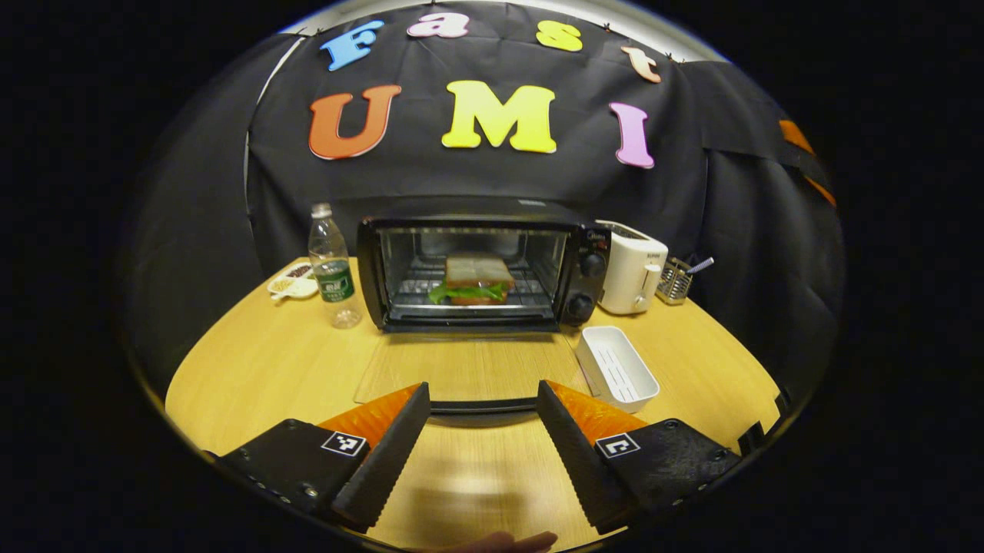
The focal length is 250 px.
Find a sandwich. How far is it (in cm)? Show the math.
Location: (477, 285)
Edge pixels: (443, 278), (514, 281)
Size in the image = √((514 − 443)² + (281 − 278)²) = 71 px
True size ≈ 9.7 cm
Distance from the camera = focal length × true size ÷ size in the image = 250 × 9.7 ÷ 71 = 34.2 cm
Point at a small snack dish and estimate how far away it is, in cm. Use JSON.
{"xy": [623, 385], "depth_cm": 25.0}
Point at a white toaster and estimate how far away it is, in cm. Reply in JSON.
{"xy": [636, 258], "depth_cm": 34.8}
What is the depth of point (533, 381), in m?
0.28
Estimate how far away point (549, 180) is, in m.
0.62
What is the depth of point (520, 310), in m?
0.35
